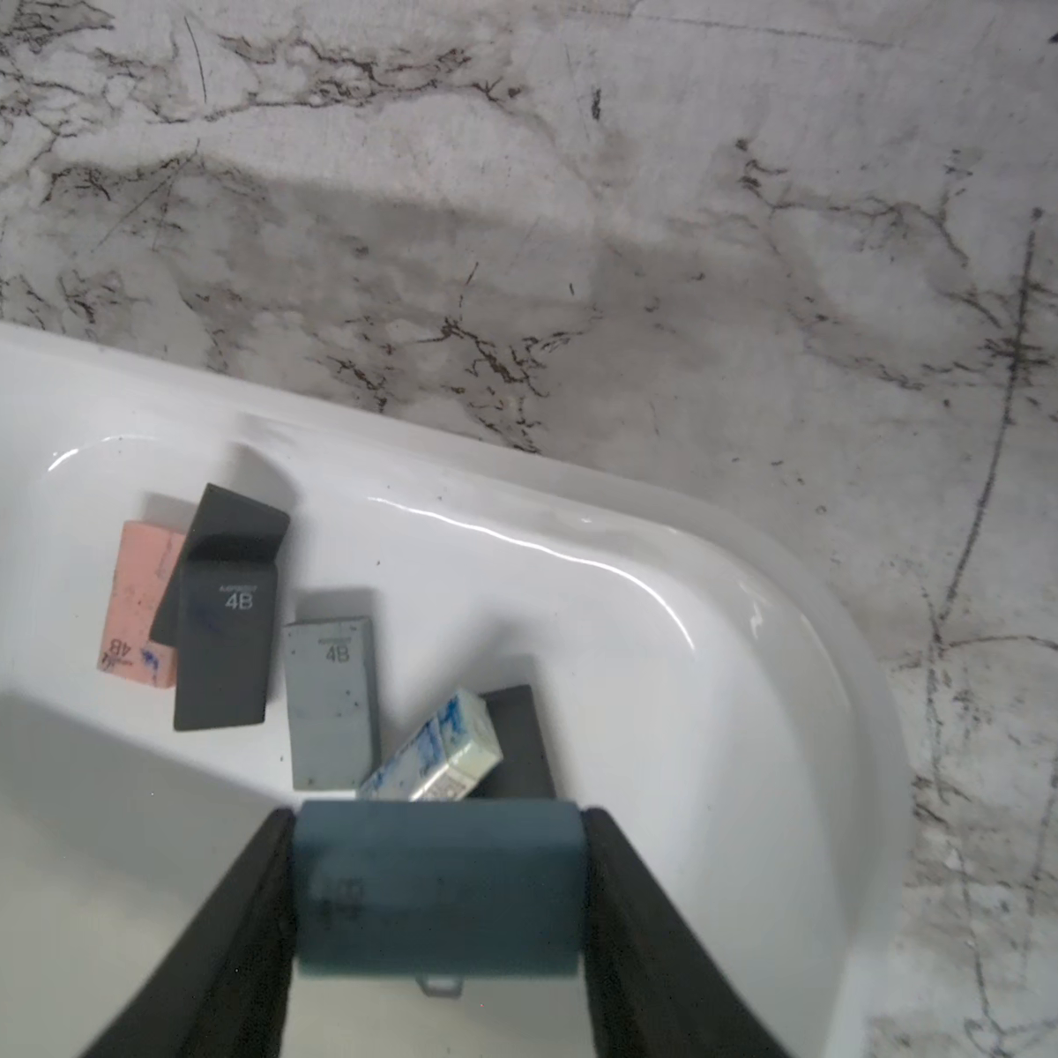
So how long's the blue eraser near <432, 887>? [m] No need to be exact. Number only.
0.04

